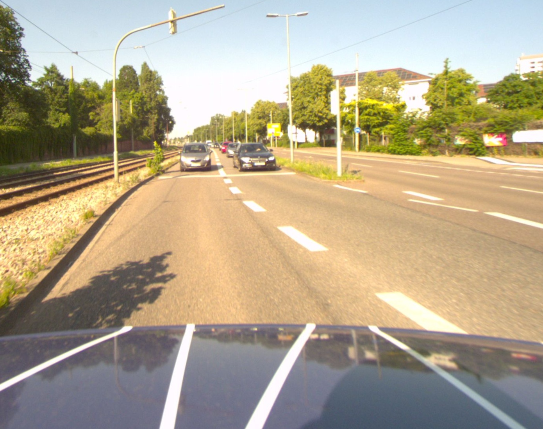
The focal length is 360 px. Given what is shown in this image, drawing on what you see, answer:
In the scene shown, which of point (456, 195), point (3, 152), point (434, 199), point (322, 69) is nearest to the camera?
point (434, 199)

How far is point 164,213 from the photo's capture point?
8294 mm

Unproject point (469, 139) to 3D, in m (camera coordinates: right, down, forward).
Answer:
(13.38, -5.54, 28.31)

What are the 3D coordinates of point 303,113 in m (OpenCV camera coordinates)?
(5.40, -18.52, 66.48)

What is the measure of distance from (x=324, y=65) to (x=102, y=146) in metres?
42.8

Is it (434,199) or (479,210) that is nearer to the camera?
(479,210)

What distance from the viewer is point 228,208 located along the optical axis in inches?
355

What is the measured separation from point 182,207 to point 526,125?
25311 mm

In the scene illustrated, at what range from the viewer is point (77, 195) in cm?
1100

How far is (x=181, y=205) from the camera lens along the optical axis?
8.92m

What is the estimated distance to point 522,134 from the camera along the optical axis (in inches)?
1028

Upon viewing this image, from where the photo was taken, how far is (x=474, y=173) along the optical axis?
18691 mm

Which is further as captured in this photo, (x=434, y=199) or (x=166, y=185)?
(x=166, y=185)

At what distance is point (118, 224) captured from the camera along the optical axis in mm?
7129

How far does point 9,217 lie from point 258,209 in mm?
5895

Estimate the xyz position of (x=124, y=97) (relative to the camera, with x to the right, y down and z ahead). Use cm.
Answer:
(-3236, -2503, 7029)

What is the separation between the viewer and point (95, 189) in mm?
12103

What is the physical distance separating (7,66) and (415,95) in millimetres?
79959

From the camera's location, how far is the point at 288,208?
9.04 metres

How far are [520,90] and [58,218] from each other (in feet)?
282

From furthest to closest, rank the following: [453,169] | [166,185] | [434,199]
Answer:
1. [453,169]
2. [166,185]
3. [434,199]

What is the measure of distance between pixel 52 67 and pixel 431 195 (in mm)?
78636
